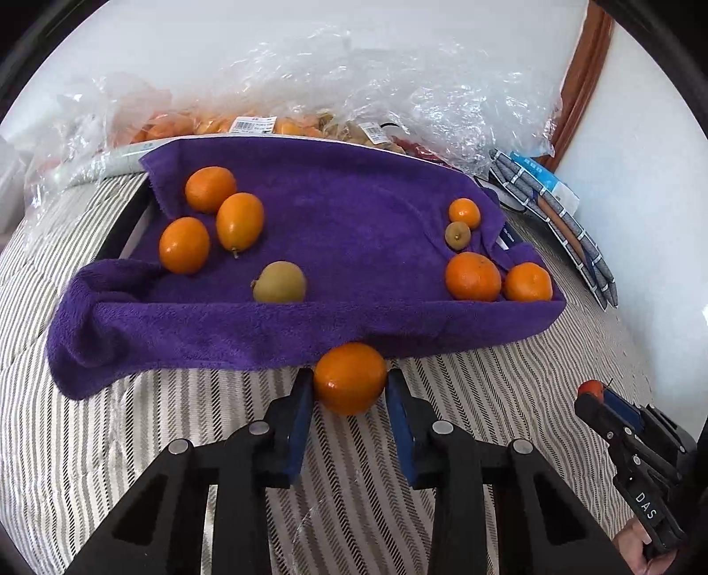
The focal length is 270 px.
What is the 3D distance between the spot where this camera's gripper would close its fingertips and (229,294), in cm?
7.9

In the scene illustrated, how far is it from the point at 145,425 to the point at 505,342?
22.6cm

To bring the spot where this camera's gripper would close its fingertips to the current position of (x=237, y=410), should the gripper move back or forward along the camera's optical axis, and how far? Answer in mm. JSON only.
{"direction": "back", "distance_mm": 20}

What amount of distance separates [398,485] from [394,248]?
0.160 m

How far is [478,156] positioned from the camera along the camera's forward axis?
0.290 meters

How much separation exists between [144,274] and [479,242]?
0.872 feet

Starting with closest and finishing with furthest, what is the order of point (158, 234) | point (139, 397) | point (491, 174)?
point (139, 397)
point (158, 234)
point (491, 174)

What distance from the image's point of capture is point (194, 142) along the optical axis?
0.623 feet

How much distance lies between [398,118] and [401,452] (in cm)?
35.6

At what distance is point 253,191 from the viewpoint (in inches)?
8.00

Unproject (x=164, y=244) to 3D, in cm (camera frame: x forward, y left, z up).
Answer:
(12.3, 10.3, 3.5)

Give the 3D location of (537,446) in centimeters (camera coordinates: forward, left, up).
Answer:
(12.9, -12.3, -9.2)

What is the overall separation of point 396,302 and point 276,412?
0.230 ft

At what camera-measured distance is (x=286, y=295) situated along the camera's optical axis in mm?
128

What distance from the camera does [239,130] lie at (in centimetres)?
25.6

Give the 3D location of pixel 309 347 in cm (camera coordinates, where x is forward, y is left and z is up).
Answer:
(11.9, 1.8, -1.8)

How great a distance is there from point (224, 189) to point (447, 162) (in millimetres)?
271

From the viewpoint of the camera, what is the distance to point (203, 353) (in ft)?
0.357

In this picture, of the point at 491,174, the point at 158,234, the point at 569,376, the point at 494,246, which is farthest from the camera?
the point at 491,174

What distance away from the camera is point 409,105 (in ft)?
0.979

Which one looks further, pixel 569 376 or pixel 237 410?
pixel 569 376

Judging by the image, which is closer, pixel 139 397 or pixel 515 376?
pixel 139 397

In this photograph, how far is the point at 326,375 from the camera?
108mm

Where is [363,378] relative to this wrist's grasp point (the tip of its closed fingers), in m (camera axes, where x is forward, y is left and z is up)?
(-0.023, -0.006, 0.006)

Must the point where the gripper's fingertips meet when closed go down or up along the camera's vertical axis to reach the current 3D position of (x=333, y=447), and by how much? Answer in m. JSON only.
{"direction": "down", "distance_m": 0.029}

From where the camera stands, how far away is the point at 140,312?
0.086 meters

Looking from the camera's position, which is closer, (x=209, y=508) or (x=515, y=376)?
(x=209, y=508)
